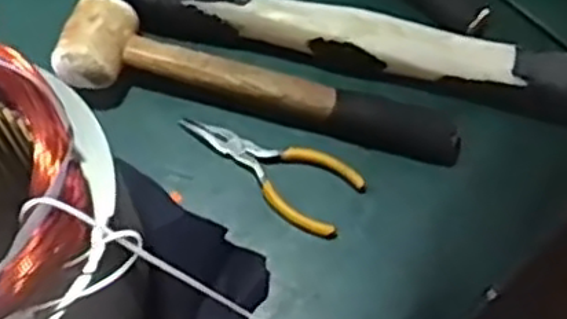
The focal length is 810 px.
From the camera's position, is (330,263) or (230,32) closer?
(330,263)

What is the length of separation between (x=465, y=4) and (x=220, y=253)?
0.242 meters

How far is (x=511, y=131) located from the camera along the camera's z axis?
20.36 inches

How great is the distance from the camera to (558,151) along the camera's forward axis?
509 mm

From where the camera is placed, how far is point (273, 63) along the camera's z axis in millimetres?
550

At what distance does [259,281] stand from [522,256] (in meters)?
0.164

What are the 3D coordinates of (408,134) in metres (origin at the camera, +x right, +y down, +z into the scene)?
(0.080, -0.016, 0.523)

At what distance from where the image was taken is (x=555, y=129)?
1.687ft

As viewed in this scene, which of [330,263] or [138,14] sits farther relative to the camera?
[138,14]

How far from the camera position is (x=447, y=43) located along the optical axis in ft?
1.746

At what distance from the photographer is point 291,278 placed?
0.491m

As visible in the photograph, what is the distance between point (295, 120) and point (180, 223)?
0.099 metres

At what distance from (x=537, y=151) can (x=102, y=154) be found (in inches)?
11.06

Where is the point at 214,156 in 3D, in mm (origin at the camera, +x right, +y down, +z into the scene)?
(-45, -2, 523)

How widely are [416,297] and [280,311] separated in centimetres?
8.3

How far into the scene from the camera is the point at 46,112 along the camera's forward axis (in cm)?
33.6

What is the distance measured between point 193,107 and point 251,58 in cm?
5.3

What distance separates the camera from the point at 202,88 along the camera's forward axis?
530 mm

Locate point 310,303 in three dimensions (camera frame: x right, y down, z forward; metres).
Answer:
(0.016, 0.086, 0.485)

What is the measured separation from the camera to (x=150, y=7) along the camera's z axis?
54.6cm
